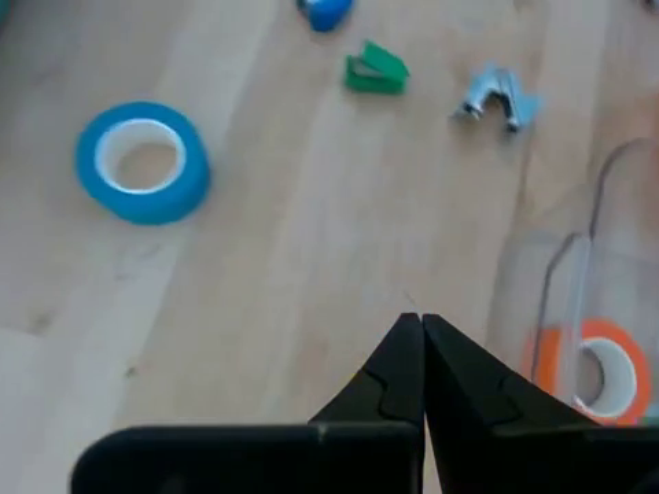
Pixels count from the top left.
Q: Want the blue tape roll at (x=140, y=122) farther from the image centre? Push it from which side, left or right?
A: right
Q: If you're looking at the blue tape roll at (x=140, y=122) in the image and want to look at the orange tape roll at (x=618, y=406) next, which way do you shift your gaze, left or right?
A: right
Q: If the photo were rotated 90 degrees clockwise, which would be further right: the blue tape roll at (x=140, y=122) or the orange tape roll at (x=618, y=406)?
A: the blue tape roll
Q: To crop the orange tape roll at (x=618, y=406) out of the photo while keeping the blue tape roll at (x=140, y=122), which edge should you trim from: top or bottom?
A: bottom
